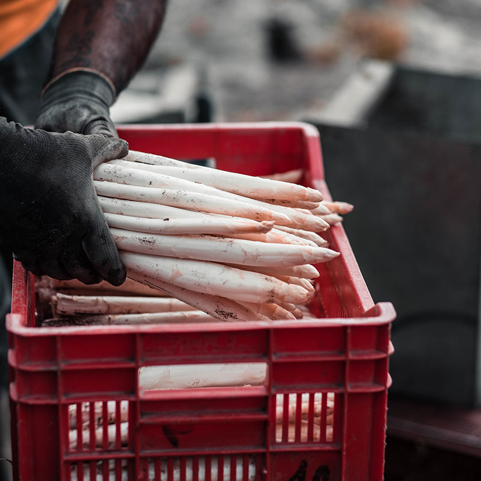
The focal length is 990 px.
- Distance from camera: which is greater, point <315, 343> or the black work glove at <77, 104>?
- The black work glove at <77, 104>
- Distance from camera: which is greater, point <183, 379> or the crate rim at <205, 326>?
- Point <183, 379>
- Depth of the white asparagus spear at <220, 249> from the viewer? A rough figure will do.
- 0.90 m
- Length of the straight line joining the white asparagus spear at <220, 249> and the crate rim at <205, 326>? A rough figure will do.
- 0.11 m
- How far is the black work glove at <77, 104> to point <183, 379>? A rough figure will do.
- 0.33 m
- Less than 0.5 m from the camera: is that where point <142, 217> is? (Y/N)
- N
